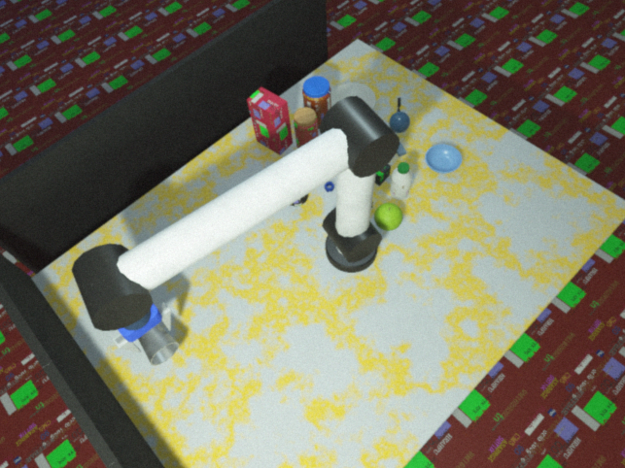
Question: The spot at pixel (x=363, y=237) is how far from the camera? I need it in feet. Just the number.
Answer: 3.7

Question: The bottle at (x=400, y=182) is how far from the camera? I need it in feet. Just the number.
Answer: 4.2

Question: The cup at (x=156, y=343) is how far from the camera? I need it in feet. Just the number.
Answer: 3.4

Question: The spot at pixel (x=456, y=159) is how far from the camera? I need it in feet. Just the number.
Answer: 4.6

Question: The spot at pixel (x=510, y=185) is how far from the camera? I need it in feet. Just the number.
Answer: 4.4

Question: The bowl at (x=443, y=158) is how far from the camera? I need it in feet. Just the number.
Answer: 4.6

